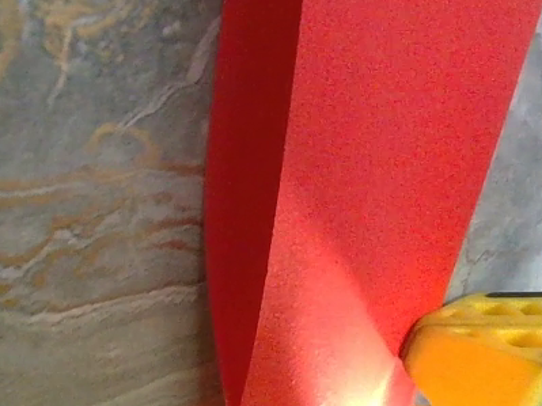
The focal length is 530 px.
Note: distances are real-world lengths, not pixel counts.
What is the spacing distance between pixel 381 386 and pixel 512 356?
0.120 feet

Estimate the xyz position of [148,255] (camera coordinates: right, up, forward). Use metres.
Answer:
(-0.017, -0.008, 0.076)

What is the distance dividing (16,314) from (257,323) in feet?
0.135

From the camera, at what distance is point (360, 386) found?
13.3 centimetres

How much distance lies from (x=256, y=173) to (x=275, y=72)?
0.049 ft

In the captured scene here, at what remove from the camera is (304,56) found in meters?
0.081

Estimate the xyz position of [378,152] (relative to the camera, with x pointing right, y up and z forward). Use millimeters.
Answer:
(21, 10, 103)

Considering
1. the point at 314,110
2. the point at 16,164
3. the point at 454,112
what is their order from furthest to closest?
1. the point at 454,112
2. the point at 314,110
3. the point at 16,164

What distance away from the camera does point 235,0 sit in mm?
72

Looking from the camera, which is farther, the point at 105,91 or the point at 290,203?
the point at 290,203

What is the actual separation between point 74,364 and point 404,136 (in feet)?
0.241

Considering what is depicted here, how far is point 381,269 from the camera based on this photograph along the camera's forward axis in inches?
4.75

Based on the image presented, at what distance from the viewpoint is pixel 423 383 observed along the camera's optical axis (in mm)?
145

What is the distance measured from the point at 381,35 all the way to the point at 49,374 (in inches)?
2.87

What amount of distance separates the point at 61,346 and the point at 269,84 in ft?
0.150

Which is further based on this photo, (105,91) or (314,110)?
(314,110)

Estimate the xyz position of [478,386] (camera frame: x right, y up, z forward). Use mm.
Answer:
(55, -48, 134)

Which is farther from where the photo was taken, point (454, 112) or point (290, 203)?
point (454, 112)

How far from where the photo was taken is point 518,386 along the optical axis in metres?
0.126

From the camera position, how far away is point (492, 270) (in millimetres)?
193

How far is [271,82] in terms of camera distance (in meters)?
0.078

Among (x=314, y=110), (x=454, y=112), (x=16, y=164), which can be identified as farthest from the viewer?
(x=454, y=112)

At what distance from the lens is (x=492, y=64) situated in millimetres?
126
